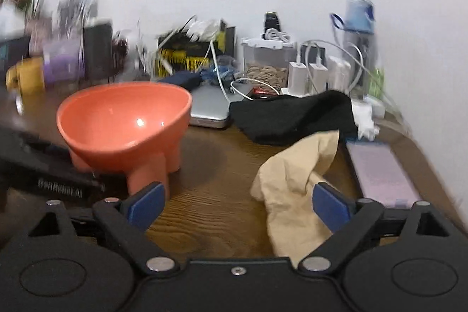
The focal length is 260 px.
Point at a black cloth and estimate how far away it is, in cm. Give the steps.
Pixel: (294, 117)
Edges: (235, 126), (352, 113)
Apparent size = √((352 − 235)² + (126 − 113)²) = 118 px
Real size ≈ 17.3 cm
Depth = focal length × real size / apparent size = 260 × 17.3 / 118 = 38.1 cm
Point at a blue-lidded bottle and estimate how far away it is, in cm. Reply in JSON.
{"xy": [360, 29], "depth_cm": 55.5}
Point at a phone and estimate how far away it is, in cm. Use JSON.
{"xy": [379, 173], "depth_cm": 25.9}
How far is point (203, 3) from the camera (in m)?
0.668
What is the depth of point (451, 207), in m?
0.197
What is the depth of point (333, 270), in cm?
5.4
